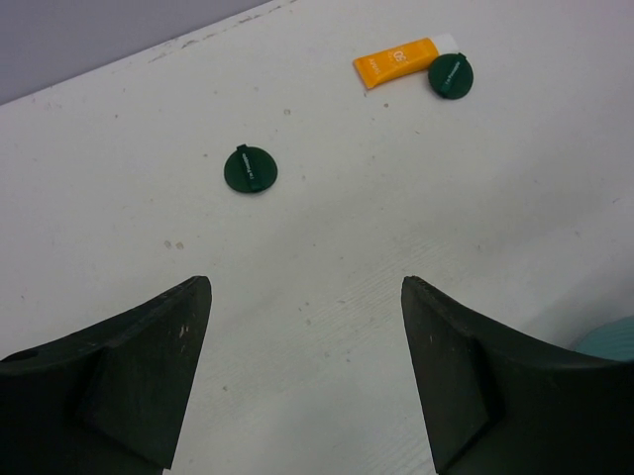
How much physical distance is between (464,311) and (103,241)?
1.120 ft

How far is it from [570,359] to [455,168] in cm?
35.1

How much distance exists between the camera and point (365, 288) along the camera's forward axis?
343mm

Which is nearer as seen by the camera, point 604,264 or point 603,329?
point 603,329

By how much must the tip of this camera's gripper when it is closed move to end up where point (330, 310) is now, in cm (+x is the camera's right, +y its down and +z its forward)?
(1.5, 4.2, 18.5)

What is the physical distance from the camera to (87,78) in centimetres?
41.7

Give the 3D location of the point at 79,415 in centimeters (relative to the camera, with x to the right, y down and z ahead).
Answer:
(-4.4, 3.2, 7.0)

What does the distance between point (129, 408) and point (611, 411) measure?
91 mm

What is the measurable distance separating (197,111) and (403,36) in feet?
0.849

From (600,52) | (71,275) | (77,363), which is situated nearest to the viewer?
(77,363)

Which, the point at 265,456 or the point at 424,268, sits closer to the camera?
the point at 265,456

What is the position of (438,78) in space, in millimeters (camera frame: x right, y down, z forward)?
(130, -180, 423)

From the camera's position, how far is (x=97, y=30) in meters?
0.396

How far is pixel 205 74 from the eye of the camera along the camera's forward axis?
42.6 cm

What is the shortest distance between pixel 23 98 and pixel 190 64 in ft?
0.584

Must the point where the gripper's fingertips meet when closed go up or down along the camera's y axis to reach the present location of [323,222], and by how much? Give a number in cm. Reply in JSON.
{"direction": "up", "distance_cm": 3.6}

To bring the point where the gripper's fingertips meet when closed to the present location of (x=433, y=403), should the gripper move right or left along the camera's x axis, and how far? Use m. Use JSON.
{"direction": "right", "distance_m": 0.038}

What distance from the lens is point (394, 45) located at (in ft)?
1.486

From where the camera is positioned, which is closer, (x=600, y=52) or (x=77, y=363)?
(x=77, y=363)

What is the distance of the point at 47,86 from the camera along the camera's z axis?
41.4 centimetres

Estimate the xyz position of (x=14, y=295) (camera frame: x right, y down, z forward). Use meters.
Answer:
(-0.263, 0.046, 0.330)

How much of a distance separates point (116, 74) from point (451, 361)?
0.467 m

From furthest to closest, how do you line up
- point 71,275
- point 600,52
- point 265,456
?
point 600,52 > point 71,275 > point 265,456

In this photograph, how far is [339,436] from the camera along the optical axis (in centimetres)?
29.8

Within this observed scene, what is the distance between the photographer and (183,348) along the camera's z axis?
0.121m

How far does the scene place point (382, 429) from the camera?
30.1cm

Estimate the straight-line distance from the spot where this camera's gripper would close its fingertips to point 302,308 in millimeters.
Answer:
190
